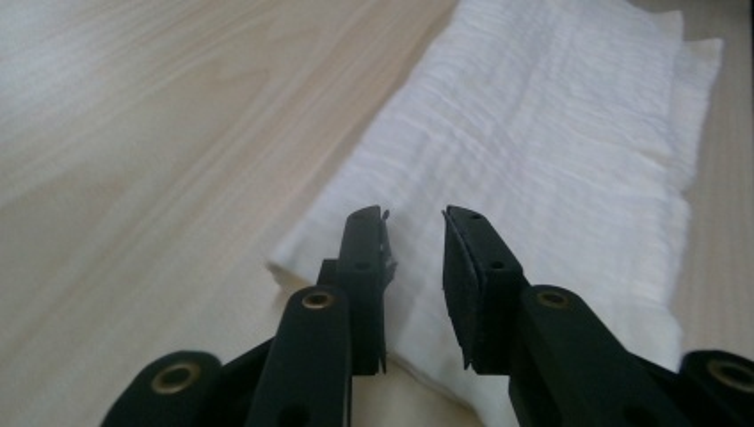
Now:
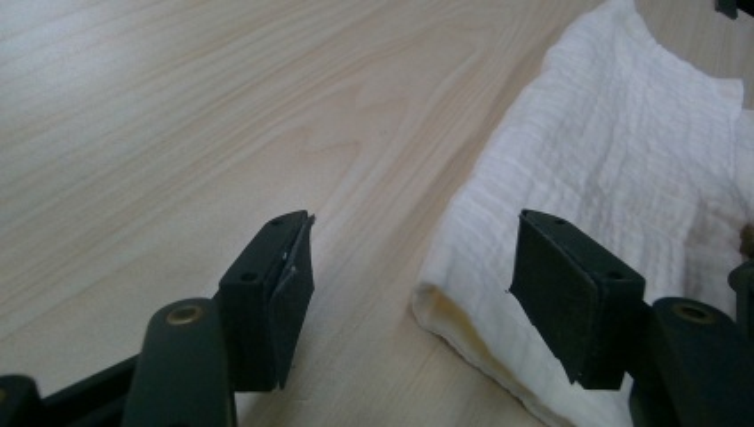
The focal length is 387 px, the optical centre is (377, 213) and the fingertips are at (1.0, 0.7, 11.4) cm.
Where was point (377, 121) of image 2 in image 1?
[288, 50]
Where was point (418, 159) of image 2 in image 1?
[328, 80]
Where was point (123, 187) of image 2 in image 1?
[40, 123]
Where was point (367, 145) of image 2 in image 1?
[277, 71]
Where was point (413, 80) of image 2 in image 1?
[326, 12]
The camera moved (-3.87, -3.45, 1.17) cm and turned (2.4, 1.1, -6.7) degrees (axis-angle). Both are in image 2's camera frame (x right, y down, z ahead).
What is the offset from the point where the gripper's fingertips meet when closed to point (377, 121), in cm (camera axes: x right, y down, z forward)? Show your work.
In image 1: (288, 50)
Lens distortion: small
Without the rotation = (288, 50) rotated by (-2.4, -1.1, 6.7) degrees = (300, 59)
Shift in x = 300 - 377 = -77 px
Pixels from centre = 300 - 377 = -77 px
Depth = (focal length * move right - pixels from centre * move ahead) / shift = (387 * (-3.87) - (-77) * 1.17) / (-77) = (-1497.69 - (-90.09)) / (-77) = -1407.6 / (-77) = 18.3 cm
Right of the camera = (x - centre x) * depth / focal length = (377 - 377) * 18.3 / 387 = 0.0 cm
Down from the camera = (y - centre y) * depth / focal length = (121 - 213) * 18.3 / 387 = -4.4 cm
Offset = (right, down, depth) - fingertips = (0.0, -4.4, 18.3) - (1.0, 0.7, 11.4) = (-1.0, -5.1, 6.9) cm
Between the fingers? no
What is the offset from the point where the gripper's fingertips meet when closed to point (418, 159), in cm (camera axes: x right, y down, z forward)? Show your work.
In image 1: (328, 80)
Lens distortion: small
Without the rotation = (328, 80) rotated by (-2.4, -1.1, 6.7) degrees = (336, 92)
Shift in x = 336 - 418 = -82 px
Pixels from centre = 336 - 377 = -41 px
Depth = (focal length * move right - pixels from centre * move ahead) / shift = (387 * (-3.87) - (-41) * 1.17) / (-82) = (-1497.69 - (-47.97)) / (-82) = -1449.72 / (-82) = 17.7 cm
Right of the camera = (x - centre x) * depth / focal length = (418 - 377) * 17.7 / 387 = 1.9 cm
Down from the camera = (y - centre y) * depth / focal length = (159 - 213) * 17.7 / 387 = -2.5 cm
Offset = (right, down, depth) - fingertips = (1.9, -2.5, 17.7) - (1.0, 0.7, 11.4) = (0.9, -3.2, 6.3) cm
Between the fingers? no
